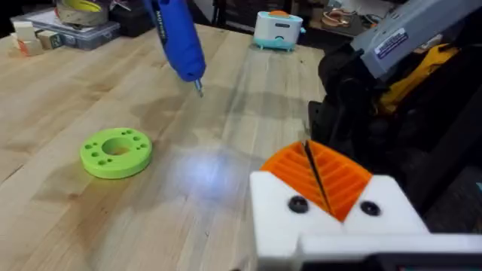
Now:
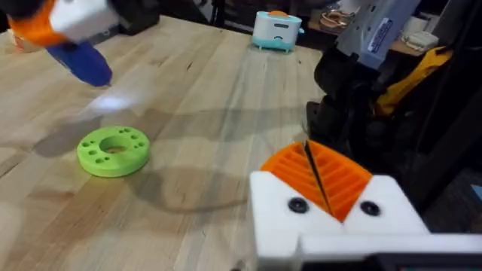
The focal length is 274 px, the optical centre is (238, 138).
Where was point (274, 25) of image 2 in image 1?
[275, 25]
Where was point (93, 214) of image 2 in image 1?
[96, 216]
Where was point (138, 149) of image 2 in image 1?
[141, 150]
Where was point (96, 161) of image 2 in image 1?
[99, 163]
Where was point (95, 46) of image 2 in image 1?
[97, 48]
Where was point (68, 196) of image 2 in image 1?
[71, 198]
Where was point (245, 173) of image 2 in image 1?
[247, 173]
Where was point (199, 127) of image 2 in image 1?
[200, 128]
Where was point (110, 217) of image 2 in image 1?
[113, 218]
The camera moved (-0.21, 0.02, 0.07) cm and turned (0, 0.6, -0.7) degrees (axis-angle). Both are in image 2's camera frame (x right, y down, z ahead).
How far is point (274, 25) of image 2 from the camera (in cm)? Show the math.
Match in image 1: (275, 25)
Lens distortion: small
With the camera's turn undone = (275, 25) rotated by (0, -0.6, 0.7) degrees = (273, 26)
Parallax in x = 273 - 274 = -1 px, too small to triangulate
Depth ≈ 77.4 cm
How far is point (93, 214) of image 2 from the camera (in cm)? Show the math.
Match in image 1: (96, 216)
Lens distortion: small
With the camera's turn undone = (96, 216) rotated by (0, -0.6, 0.7) degrees = (91, 215)
Parallax in x = 91 - 93 = -2 px, too small to triangulate
Depth ≈ 30.1 cm
